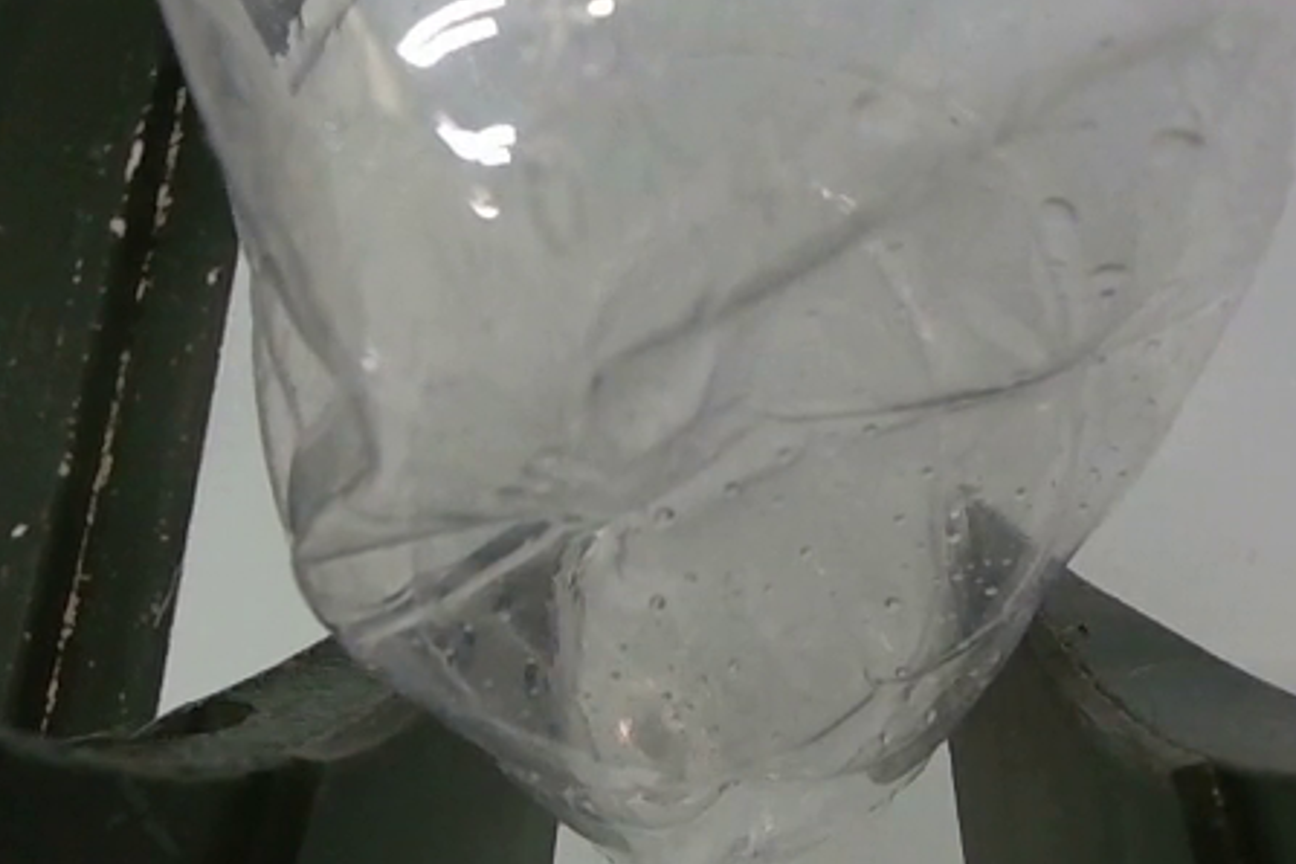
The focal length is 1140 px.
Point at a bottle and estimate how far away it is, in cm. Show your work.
Position in the image: (743, 94)
Opposite edges: (256, 287), (1242, 287)
Span in pixels = 1242 - 256 = 986 px
Real span ~ 35.0 cm
Distance = focal length * real span / span in pixels = 1140 * 35.0 / 986 = 40.5 cm
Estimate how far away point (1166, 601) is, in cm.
37.0
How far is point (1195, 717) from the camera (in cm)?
7.6
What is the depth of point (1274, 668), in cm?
36.9
